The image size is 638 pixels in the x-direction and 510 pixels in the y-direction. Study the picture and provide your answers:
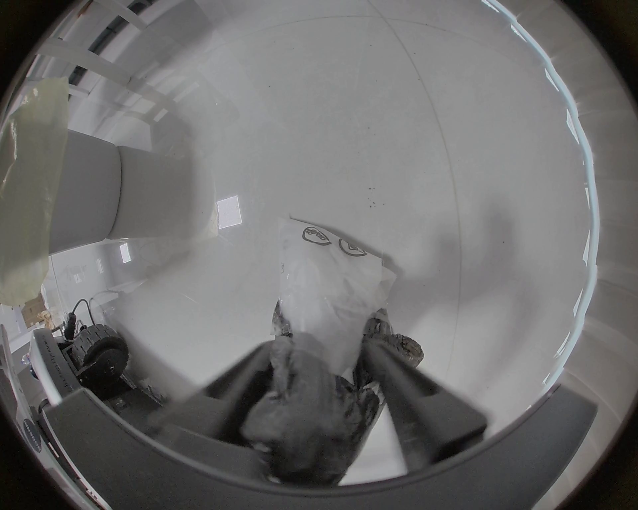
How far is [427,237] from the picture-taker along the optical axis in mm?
156

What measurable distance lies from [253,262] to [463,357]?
31.6 cm

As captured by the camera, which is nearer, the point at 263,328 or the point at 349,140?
the point at 349,140

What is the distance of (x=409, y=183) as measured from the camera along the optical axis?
148mm

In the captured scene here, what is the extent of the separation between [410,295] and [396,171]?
126 mm

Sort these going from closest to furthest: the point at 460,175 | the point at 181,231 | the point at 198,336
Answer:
the point at 460,175 → the point at 181,231 → the point at 198,336

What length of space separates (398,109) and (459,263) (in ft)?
0.584

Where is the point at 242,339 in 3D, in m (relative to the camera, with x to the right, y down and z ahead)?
(-0.092, 0.102, 0.185)

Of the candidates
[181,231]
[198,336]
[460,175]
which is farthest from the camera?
[198,336]

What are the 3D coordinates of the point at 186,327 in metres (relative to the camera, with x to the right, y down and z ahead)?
(-0.180, 0.098, 0.189)

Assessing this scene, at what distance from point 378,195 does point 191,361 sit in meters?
0.338

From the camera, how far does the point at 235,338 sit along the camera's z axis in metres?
0.186

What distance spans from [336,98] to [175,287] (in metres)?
0.287

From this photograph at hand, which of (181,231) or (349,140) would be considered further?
(181,231)

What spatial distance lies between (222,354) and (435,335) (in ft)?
0.901

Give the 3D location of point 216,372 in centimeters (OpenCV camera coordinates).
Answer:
(-15.1, 17.3, 20.2)

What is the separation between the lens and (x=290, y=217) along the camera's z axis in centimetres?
15.8

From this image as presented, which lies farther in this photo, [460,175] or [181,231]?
[181,231]

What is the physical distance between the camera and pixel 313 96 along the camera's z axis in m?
0.138

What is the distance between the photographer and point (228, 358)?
193 millimetres

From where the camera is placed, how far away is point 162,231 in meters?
0.169

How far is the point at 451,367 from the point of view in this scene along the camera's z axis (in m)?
0.186

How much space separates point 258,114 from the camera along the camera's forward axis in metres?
0.143
